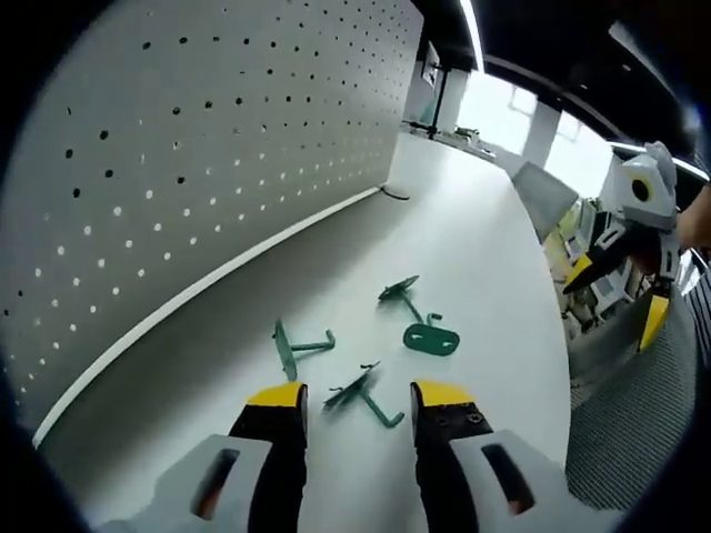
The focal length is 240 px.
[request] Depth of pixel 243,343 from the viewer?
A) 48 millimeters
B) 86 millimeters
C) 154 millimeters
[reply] C
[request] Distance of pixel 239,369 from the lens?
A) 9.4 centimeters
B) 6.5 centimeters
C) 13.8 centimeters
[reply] C
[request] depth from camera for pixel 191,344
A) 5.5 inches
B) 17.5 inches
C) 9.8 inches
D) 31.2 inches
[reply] A
